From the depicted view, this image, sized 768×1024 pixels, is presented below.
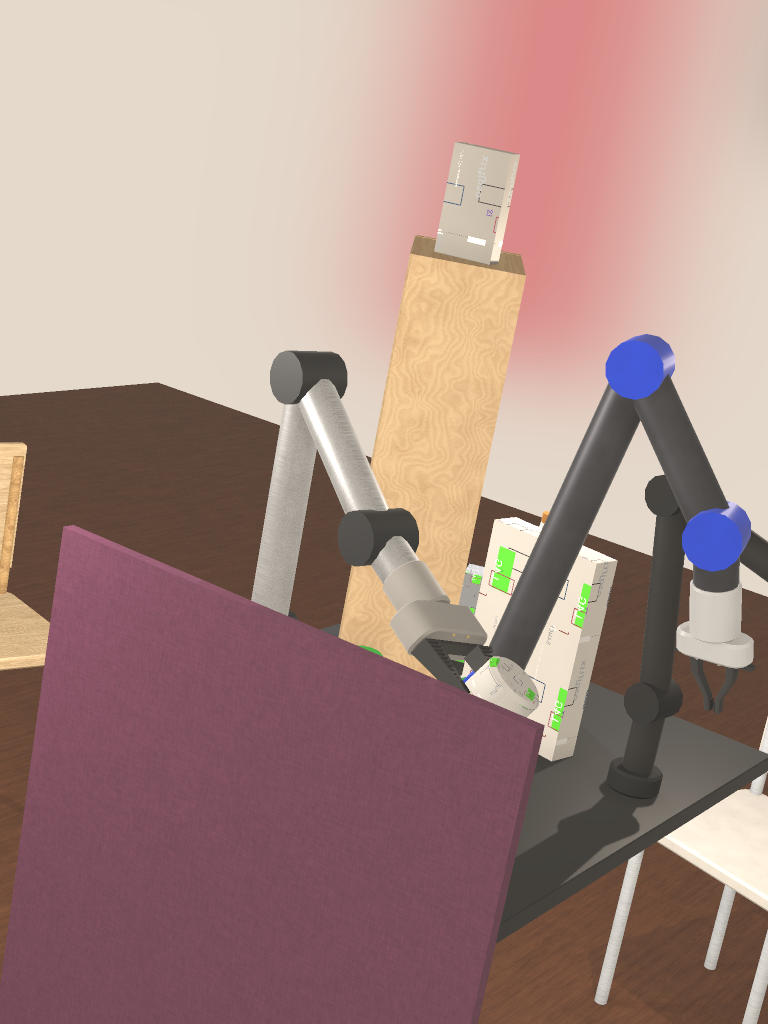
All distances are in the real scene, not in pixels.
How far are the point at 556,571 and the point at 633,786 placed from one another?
39.7 centimetres

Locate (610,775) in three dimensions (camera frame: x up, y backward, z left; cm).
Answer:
(-40.0, -258.8, -34.4)

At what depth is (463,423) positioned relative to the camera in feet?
8.642

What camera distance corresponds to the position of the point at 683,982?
3977mm

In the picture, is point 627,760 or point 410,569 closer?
point 410,569

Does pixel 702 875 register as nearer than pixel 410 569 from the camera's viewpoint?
No

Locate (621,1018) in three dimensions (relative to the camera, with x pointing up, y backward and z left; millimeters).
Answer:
(-1121, -3774, -526)

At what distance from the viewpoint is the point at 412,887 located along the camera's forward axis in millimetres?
2140

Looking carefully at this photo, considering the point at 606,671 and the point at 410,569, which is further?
the point at 606,671

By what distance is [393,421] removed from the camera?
103.89 inches

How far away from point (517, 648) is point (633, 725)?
26.9 cm

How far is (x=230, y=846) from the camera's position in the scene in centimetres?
230.7

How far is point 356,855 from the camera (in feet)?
7.169

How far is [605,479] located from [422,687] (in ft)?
1.447

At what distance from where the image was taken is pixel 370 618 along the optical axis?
8.939 feet

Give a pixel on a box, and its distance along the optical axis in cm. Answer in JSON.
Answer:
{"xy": [476, 203], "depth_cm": 261.0}

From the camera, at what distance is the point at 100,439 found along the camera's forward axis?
771.7 cm

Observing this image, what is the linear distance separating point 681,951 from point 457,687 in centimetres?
222.7
